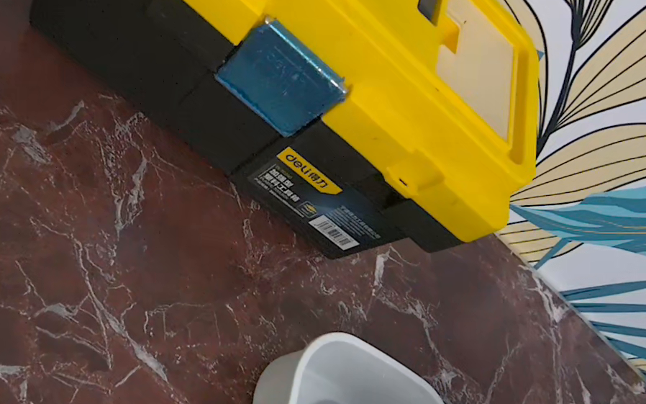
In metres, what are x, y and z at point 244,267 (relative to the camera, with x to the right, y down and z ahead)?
(-0.068, 0.051, 0.402)

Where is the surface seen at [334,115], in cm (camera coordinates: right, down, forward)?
(0.3, -4.9, 31.4)

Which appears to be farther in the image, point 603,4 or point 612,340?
point 612,340

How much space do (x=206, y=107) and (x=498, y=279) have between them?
0.44 metres

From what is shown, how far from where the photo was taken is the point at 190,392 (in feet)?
1.10

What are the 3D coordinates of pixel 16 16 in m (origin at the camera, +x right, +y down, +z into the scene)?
(-0.233, -0.136, 0.326)

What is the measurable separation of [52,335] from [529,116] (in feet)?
1.15

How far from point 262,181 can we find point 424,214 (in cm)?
12.2

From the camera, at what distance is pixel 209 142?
0.38 meters

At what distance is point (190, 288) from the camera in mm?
361

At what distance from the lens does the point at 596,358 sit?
0.74 meters

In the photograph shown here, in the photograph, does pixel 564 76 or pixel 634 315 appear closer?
pixel 564 76

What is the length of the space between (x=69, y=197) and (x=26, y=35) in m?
0.13

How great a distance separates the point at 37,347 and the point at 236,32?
22.0cm

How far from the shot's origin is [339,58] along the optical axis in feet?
0.97

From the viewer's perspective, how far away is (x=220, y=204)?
0.41 metres

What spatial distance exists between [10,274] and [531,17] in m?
0.50

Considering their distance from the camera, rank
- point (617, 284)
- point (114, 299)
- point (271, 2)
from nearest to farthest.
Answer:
point (271, 2), point (114, 299), point (617, 284)

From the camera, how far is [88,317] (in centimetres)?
29.7

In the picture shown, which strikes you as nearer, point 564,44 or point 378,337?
point 378,337

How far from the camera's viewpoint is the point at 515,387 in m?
0.61

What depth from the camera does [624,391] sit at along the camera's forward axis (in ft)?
2.52

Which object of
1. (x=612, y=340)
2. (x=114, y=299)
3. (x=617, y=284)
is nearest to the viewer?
(x=114, y=299)
